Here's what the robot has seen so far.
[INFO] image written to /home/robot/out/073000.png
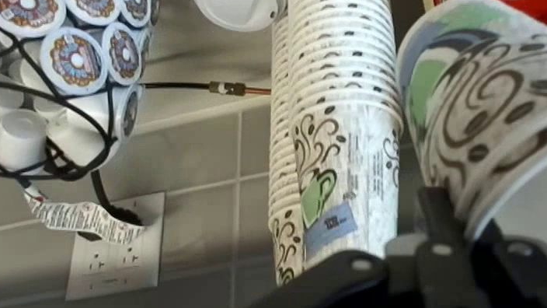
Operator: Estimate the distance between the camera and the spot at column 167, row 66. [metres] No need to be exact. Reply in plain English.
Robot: The distance from the camera to the spot at column 167, row 66 is 0.80 m.
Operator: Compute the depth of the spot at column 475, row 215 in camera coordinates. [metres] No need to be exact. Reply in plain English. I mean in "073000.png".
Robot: The camera is separated from the spot at column 475, row 215 by 0.14 m.
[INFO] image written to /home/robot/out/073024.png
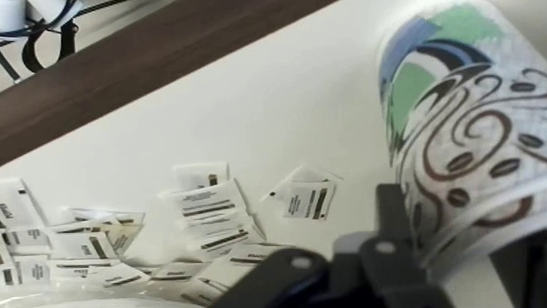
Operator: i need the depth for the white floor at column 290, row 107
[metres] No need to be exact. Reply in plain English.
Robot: The image puts the white floor at column 290, row 107 at a depth of 0.26 m.
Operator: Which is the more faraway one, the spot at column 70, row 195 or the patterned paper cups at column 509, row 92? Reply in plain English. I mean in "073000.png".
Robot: Given the spot at column 70, row 195 and the patterned paper cups at column 509, row 92, the farther one from the lens is the spot at column 70, row 195.
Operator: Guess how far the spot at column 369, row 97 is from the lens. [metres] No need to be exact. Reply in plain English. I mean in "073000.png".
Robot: The depth of the spot at column 369, row 97 is 0.41 m.
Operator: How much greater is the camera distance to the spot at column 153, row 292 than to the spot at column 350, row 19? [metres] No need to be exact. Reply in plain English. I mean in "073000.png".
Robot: The spot at column 153, row 292 sits deeper in the scene than the spot at column 350, row 19, by 0.23 m.
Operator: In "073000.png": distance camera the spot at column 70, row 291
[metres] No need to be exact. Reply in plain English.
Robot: The spot at column 70, row 291 sits 0.71 m from the camera.
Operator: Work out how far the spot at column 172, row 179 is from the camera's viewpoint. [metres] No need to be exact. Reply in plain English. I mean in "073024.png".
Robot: The spot at column 172, row 179 is at a depth of 0.29 m.
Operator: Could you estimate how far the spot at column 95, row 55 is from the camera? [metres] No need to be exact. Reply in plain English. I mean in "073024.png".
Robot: The distance between the camera and the spot at column 95, row 55 comes out to 0.28 m.
